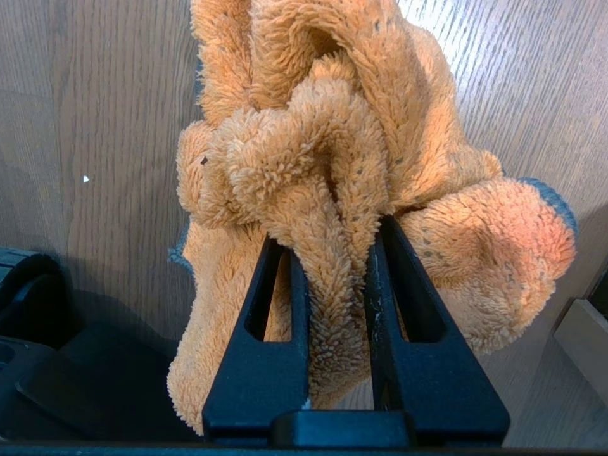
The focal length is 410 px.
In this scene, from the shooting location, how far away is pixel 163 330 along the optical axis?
0.526m

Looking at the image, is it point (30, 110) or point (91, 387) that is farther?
point (30, 110)

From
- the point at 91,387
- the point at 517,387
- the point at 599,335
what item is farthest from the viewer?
the point at 517,387

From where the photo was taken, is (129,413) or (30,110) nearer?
(129,413)

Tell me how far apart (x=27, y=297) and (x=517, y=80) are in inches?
21.31

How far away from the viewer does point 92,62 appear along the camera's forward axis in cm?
39.6

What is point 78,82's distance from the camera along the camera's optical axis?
40.5 centimetres

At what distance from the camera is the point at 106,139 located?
16.82 inches

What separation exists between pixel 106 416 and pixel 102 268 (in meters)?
0.204

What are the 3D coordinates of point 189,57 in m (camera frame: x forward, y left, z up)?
(0.391, 0.113, 0.166)

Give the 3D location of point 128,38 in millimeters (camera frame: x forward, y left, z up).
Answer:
(386, 170, 183)

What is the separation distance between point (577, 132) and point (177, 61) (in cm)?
40.7

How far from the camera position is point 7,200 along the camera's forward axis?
1.518 ft

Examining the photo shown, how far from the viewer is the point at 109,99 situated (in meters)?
0.410

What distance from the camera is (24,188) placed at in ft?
1.493

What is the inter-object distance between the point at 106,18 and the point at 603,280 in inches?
23.72

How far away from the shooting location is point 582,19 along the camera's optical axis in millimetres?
369
